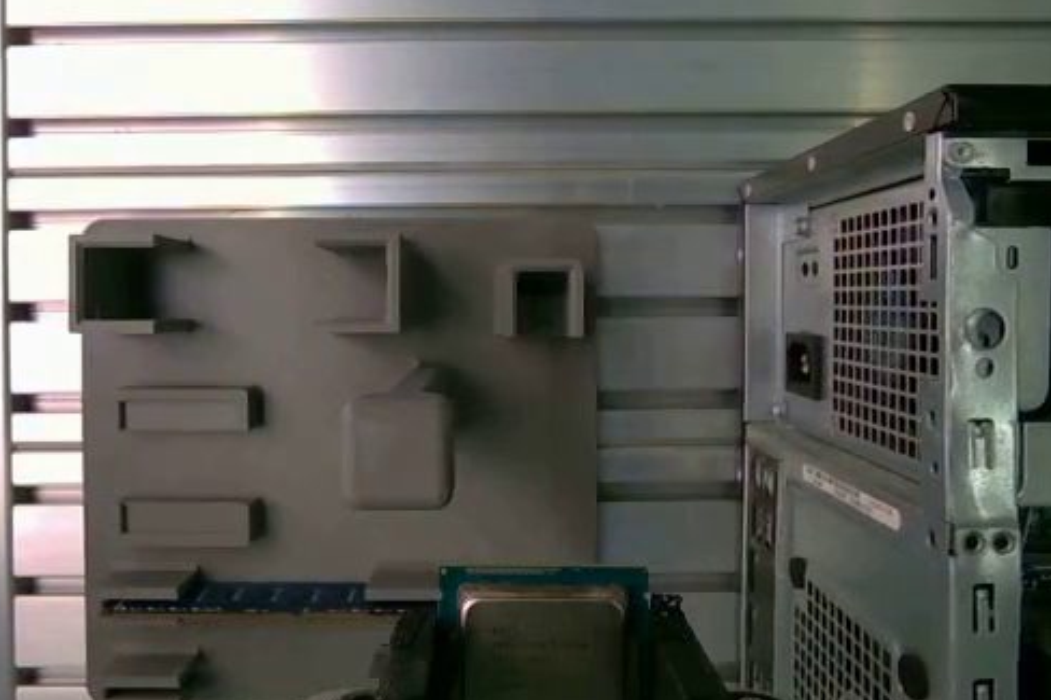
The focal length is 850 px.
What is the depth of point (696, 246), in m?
0.367
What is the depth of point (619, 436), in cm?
36.8
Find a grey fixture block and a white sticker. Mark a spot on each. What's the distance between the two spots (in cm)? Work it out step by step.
Grey fixture block: at (184, 408), depth ≈ 35.3 cm
White sticker: at (821, 481), depth ≈ 27.2 cm
Gap across the image ≈ 23.4 cm
Depth gap = 35.3 − 27.2 = 8.1 cm
Total distance = √(gap across the image² + depth gap²) = √(23.4² + 8.1²) = 24.8 cm
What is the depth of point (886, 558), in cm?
22.7
